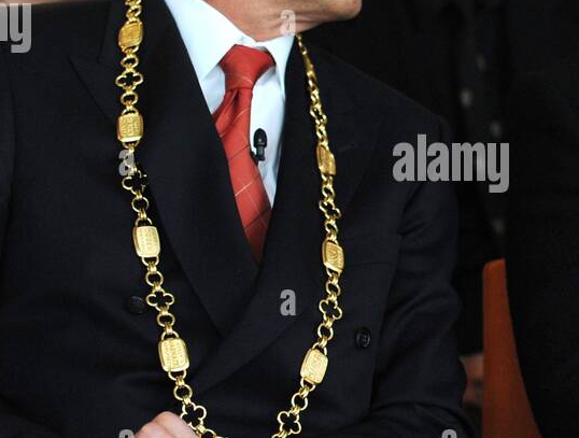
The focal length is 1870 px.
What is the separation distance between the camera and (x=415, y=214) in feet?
8.89

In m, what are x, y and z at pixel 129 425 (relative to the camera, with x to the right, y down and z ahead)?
(-0.21, 0.27, 2.48)

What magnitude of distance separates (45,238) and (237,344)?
288mm

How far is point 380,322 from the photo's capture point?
2.63 meters

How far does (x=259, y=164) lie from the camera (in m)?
2.68

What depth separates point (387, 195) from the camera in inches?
105

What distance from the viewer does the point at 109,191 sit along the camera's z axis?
8.32 feet

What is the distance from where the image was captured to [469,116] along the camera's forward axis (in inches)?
144

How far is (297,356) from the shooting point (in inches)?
99.9

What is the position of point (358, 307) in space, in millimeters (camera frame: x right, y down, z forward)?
(96, 122, 2588)

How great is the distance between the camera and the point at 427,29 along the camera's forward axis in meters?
3.75

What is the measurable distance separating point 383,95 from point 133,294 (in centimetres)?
55

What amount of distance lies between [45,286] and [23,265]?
0.04 m

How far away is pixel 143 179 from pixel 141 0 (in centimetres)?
31

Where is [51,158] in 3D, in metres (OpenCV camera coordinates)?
(-0.32, -0.08, 2.53)

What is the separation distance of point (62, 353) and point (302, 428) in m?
0.34

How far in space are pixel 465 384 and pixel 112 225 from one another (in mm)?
552

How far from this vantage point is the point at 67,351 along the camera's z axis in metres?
2.49
